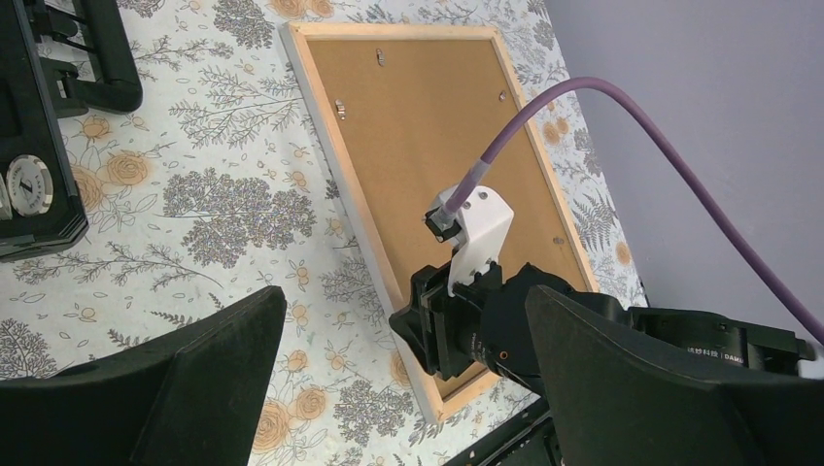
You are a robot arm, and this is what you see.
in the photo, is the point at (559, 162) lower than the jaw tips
No.

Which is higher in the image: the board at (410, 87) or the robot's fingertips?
The board at (410, 87).

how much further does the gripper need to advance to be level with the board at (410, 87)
Roughly 388 mm.

